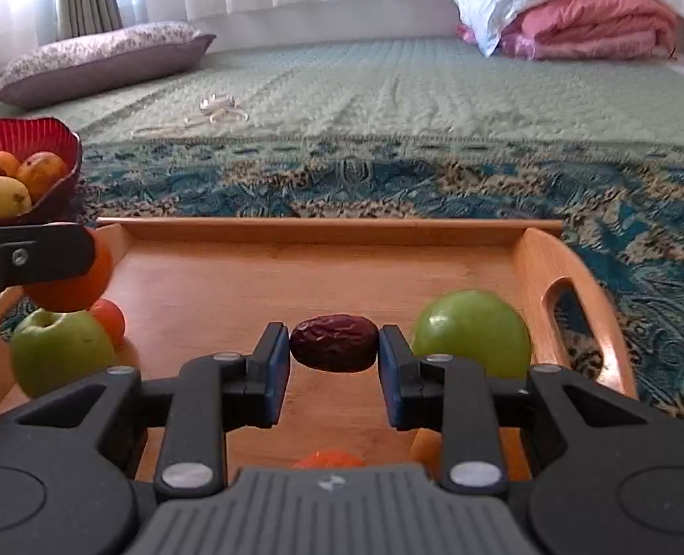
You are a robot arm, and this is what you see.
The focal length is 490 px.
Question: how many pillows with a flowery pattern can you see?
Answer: there's one, at the upper left.

Question: The green apple at [59, 353] — depth in centimetres? A rough figure will do.
Answer: 21 cm

Question: Of the point at [205, 95] and the grey pillow at [102, 59], which lies nearer to the camera?
Answer: the point at [205, 95]

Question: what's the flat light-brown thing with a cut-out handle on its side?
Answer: it's a wooden tray.

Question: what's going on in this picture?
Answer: a gripper is holding a wrinkled dark red fruit, like a date, over a wooden tray with green and orange fruit on it, with a bed-like surface and a pillow behind.

Question: Depth order question: does the tray at [327, 257] come after the red bowl at [42, 138] going away from the camera? True or false?
Answer: false

